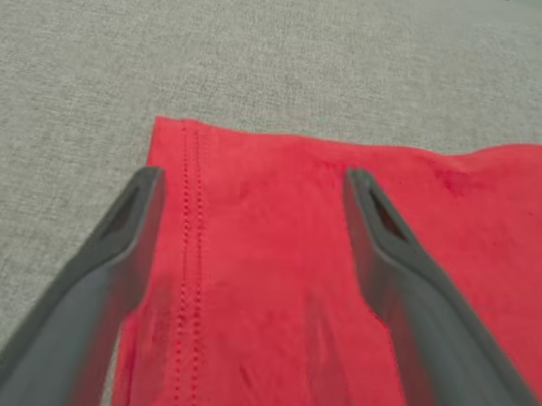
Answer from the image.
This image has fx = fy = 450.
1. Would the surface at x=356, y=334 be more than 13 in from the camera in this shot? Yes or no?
no
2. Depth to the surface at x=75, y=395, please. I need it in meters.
approximately 0.064 m
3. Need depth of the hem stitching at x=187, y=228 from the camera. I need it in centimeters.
approximately 15.4 cm
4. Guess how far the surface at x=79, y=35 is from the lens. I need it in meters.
approximately 0.206 m
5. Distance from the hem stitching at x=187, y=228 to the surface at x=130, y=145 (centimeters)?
approximately 4.5 cm
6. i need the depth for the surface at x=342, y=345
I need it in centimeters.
approximately 14.0 cm
